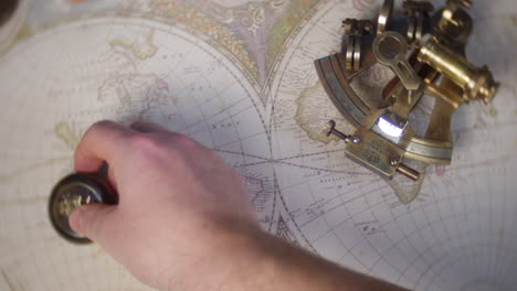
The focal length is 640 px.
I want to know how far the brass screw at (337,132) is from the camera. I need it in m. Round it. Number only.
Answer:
0.42
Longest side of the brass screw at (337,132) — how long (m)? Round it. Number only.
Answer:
0.02
